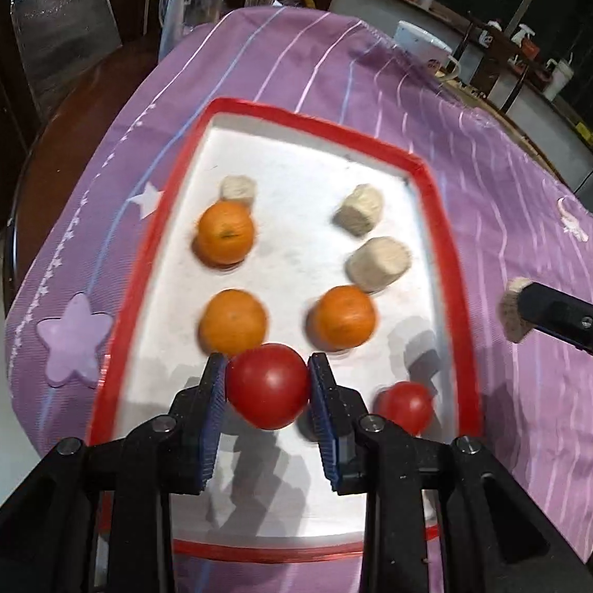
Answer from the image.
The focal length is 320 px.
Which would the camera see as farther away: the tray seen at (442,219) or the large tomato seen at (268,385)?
The tray is farther.

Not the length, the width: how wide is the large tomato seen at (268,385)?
Close to 3.1cm.

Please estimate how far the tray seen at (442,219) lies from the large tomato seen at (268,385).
That's roughly 20.8cm.

